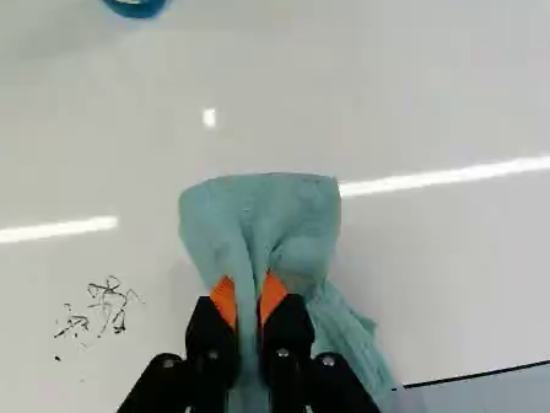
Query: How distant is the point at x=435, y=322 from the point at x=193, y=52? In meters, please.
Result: Approx. 0.386 m.
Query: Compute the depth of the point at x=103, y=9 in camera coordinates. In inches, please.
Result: Approx. 15.7 in.
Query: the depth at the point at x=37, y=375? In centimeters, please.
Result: Approx. 21.6 cm.
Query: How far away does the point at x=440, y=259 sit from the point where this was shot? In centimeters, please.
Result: Approx. 26.9 cm.
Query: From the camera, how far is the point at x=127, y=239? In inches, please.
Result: Approx. 10.6 in.
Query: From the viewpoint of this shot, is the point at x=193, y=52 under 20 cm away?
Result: No.
